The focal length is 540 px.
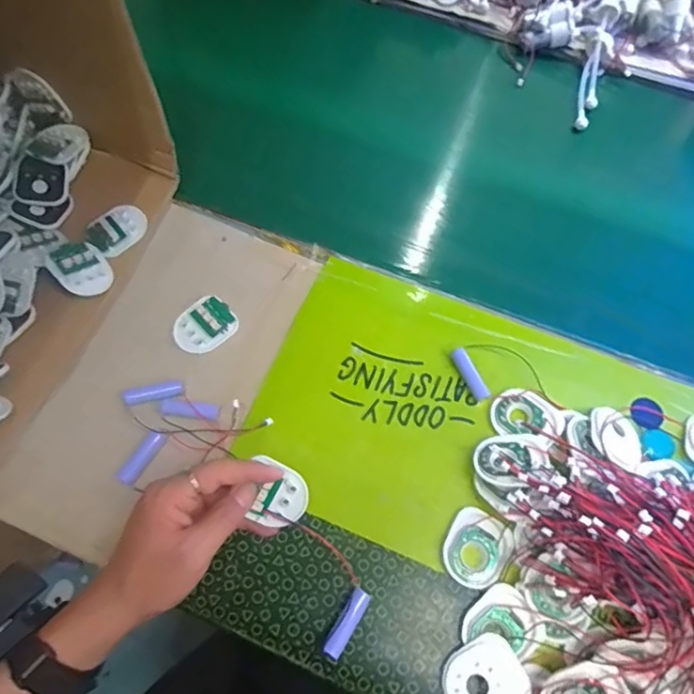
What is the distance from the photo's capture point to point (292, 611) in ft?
1.348

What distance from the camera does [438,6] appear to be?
723mm

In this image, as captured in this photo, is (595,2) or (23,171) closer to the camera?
(23,171)

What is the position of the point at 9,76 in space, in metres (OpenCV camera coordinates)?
(-0.320, -0.256, 0.506)

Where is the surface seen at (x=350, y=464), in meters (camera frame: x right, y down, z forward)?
(0.003, 0.101, 0.464)

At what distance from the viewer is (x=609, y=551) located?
37.4 centimetres

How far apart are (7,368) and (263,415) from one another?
23.0cm

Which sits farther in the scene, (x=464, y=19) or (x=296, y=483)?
(x=464, y=19)

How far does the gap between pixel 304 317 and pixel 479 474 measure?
0.689 ft

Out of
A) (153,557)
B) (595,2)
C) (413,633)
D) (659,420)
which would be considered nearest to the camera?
(153,557)

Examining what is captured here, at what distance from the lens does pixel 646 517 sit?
0.373 metres

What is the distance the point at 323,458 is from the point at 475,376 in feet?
0.507

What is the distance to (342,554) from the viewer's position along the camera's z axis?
1.422ft

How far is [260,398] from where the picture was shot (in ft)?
1.585

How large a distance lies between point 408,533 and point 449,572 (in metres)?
0.042

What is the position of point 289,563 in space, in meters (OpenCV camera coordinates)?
(-0.046, 0.173, 0.428)

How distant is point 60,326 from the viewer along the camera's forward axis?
503 mm

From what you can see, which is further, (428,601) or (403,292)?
(403,292)

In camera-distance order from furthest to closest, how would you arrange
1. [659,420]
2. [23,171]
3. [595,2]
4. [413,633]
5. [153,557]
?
1. [595,2]
2. [23,171]
3. [659,420]
4. [413,633]
5. [153,557]

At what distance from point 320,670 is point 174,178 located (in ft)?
1.534

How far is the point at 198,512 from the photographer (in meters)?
0.398

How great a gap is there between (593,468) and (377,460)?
17.1 centimetres

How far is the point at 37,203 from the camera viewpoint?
1.778 ft
